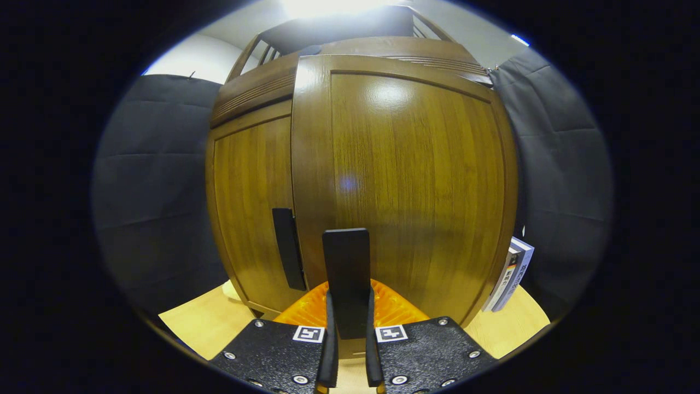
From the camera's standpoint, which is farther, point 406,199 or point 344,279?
point 406,199

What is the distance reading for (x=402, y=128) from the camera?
6.58 inches

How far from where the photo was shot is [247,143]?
0.245m

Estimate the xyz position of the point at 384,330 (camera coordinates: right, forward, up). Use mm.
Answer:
(15, 60, -68)

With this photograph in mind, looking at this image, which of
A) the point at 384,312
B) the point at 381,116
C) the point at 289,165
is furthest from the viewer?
the point at 289,165

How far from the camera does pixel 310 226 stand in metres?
0.165

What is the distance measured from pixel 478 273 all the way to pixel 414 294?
0.109 meters

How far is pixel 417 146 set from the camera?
0.171 meters

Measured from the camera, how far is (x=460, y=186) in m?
0.179

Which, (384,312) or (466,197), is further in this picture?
(466,197)

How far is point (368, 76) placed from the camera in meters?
0.151

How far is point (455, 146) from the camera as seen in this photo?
0.171 metres

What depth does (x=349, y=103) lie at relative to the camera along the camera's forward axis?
15.8cm

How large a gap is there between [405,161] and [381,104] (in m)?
0.076

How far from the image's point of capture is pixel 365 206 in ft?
0.588

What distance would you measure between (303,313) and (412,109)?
0.228 meters

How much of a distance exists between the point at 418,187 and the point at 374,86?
0.138 meters

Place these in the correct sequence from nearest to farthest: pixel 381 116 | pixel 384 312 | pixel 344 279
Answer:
1. pixel 384 312
2. pixel 344 279
3. pixel 381 116

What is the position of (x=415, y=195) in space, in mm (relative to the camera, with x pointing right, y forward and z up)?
(69, 181, 7)

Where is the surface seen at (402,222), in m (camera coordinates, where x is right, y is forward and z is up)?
(0.056, 0.186, -0.027)

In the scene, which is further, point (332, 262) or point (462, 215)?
point (462, 215)

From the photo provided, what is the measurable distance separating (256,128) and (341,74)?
17.2cm

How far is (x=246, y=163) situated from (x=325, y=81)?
0.195 meters
